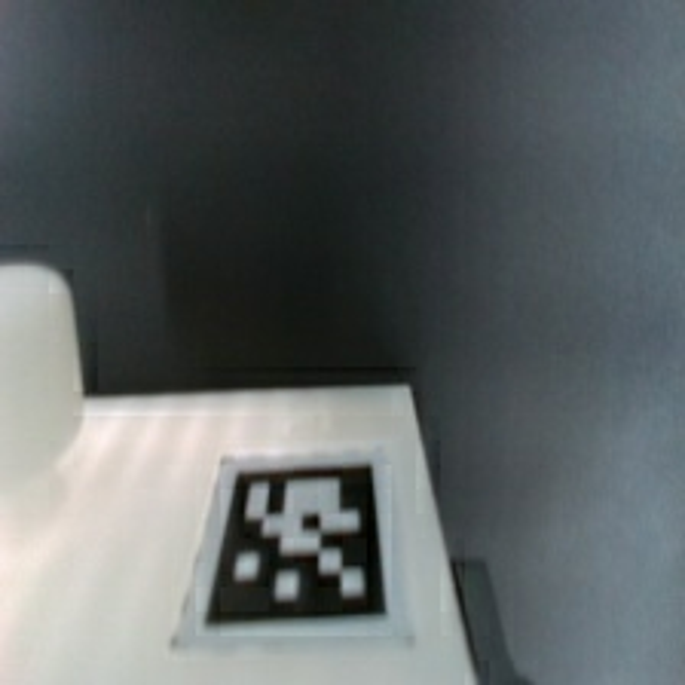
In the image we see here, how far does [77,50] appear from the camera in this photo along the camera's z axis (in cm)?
7.8

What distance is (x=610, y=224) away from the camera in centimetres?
8.2

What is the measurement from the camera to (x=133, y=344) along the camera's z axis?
0.087m

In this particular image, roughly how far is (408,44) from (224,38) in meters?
0.029

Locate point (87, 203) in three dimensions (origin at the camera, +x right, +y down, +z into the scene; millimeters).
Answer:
(-44, -13, 82)

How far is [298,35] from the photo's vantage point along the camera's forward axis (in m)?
0.077

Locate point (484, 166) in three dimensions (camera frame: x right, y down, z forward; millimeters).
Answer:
(23, -16, 81)

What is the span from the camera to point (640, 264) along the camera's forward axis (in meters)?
0.083

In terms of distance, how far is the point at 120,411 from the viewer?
8.6 centimetres

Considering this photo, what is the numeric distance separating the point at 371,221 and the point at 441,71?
0.058 ft

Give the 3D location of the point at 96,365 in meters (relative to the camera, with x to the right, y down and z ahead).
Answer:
(-0.045, 0.003, 0.087)

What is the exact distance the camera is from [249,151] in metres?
0.080

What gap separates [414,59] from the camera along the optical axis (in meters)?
0.077

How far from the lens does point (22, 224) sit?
8.3 centimetres

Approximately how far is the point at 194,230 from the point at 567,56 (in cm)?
6.3

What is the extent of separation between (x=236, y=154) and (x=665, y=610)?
0.096 metres

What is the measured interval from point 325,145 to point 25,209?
0.051m

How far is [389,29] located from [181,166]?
0.036m
